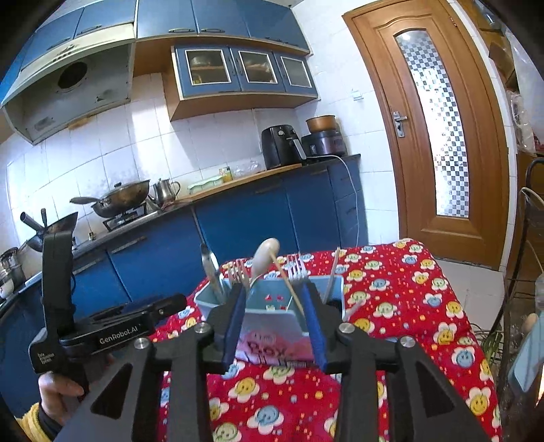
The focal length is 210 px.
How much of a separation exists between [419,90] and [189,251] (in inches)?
62.15

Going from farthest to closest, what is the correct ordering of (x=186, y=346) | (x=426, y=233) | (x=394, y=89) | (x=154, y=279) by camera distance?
(x=426, y=233)
(x=394, y=89)
(x=154, y=279)
(x=186, y=346)

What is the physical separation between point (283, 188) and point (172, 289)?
2.281 ft

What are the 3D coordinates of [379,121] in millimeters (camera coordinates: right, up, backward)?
(740, 794, -1141)

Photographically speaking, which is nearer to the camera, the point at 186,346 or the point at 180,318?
the point at 186,346

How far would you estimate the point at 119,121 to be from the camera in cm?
86.5

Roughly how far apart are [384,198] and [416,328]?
1.377m

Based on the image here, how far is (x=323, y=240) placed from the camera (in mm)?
1267

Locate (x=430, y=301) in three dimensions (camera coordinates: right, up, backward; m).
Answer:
(0.256, -0.105, -0.253)

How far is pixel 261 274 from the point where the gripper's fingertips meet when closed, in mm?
154

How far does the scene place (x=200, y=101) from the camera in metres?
0.933

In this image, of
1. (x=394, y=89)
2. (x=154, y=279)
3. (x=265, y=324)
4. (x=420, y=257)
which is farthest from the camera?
(x=394, y=89)

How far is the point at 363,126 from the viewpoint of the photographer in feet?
4.136

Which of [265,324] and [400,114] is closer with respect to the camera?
[265,324]

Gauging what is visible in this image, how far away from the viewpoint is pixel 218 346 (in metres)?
0.073

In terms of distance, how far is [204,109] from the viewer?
3.607 ft

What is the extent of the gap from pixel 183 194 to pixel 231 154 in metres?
0.440

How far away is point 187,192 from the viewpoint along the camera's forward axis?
1209 mm

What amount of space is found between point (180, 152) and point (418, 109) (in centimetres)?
154.5

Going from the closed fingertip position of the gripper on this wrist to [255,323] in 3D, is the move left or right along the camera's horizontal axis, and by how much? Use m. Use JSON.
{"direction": "left", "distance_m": 0.021}

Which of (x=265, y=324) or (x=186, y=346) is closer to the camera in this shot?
(x=186, y=346)

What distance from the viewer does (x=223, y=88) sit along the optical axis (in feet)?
3.083

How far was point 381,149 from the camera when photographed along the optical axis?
1.239 metres

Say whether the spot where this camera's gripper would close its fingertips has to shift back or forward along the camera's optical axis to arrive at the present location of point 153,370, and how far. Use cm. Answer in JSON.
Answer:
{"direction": "back", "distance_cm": 7.1}

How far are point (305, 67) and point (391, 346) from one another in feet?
6.130

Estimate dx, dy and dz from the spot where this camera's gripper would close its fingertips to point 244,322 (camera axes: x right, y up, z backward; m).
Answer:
(-0.034, -0.065, -0.100)

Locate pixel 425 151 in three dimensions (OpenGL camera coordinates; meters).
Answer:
(0.978, 0.542, -0.985)
